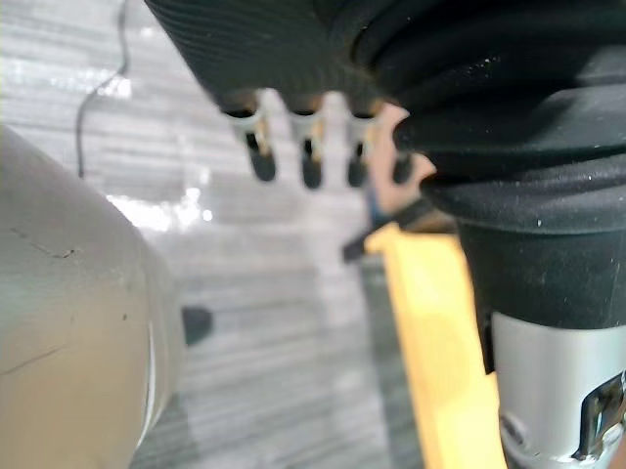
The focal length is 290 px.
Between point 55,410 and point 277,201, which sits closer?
point 55,410

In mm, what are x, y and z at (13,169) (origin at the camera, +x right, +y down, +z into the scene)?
(-113, -28, 106)

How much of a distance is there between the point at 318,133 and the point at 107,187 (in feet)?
1.747

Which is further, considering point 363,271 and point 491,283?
point 363,271

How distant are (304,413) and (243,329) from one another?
19.9 centimetres

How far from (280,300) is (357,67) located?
0.561 metres

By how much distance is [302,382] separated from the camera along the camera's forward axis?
22.70 inches

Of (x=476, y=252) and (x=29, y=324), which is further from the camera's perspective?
(x=29, y=324)

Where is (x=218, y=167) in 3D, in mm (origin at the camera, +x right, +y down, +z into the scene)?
(-219, -167, 631)

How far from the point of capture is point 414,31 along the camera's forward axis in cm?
5.5

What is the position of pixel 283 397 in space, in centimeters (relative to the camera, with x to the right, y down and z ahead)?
(-7.0, 28.5, 55.1)

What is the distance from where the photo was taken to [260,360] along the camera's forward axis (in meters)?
0.553

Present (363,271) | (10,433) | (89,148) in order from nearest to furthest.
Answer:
(10,433) → (89,148) → (363,271)

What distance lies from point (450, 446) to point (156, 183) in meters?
0.681

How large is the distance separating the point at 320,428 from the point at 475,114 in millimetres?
636

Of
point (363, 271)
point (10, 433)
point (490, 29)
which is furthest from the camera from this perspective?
point (363, 271)

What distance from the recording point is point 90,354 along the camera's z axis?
0.401ft

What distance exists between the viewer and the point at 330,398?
1.941 feet

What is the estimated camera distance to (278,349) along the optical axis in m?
0.575

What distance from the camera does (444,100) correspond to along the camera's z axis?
0.189ft

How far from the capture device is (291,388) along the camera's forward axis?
56.4cm

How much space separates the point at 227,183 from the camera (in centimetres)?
62.9
